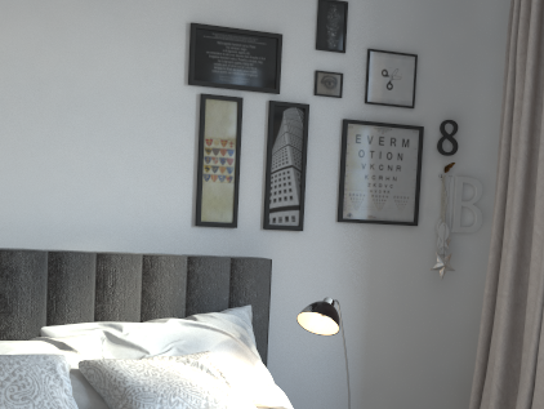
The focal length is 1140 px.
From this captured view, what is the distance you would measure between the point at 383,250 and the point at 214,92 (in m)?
0.95

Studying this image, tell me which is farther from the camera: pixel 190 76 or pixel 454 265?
pixel 454 265

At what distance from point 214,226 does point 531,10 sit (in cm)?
149

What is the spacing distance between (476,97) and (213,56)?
3.85 ft

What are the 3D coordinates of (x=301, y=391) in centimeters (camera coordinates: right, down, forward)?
(12, 76, 464)

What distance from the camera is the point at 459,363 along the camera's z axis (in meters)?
4.90

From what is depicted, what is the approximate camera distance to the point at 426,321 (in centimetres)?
484

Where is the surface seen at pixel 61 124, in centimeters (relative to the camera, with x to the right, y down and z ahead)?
(-76, -28, 430)

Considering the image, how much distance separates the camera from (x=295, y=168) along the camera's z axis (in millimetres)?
4606

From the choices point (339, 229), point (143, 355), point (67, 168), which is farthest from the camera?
point (339, 229)

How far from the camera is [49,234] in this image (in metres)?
4.29

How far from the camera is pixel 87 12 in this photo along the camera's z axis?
14.2 feet

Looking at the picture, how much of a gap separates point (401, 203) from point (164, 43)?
116 centimetres

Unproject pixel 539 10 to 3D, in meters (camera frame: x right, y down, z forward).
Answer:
(1.04, -0.75, 4.45)

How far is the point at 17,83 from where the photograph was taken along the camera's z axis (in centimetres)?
424

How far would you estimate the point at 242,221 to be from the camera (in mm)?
4545

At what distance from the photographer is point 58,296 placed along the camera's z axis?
4.14 meters

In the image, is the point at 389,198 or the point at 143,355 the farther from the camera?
the point at 389,198

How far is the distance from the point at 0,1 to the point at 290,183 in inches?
49.2

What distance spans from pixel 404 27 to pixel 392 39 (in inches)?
2.9

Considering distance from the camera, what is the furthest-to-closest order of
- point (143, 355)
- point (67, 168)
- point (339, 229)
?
point (339, 229), point (67, 168), point (143, 355)

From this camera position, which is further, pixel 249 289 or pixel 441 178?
pixel 441 178

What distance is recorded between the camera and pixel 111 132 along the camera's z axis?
4363 millimetres
